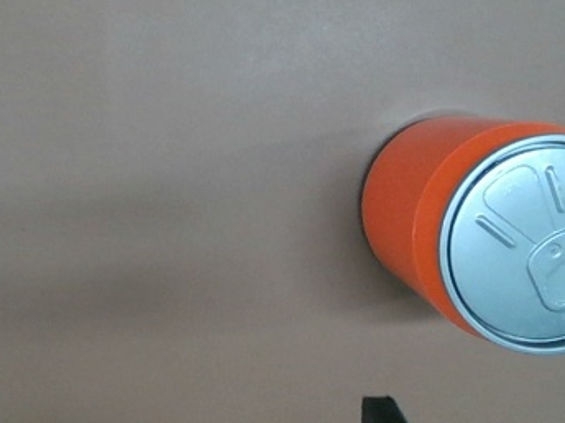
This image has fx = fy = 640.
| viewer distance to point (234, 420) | 0.707 m. |
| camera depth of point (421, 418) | 0.729 m. |
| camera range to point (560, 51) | 0.664 m. |
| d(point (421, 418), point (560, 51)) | 0.417 m. |
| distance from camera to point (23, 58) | 0.607 m. |
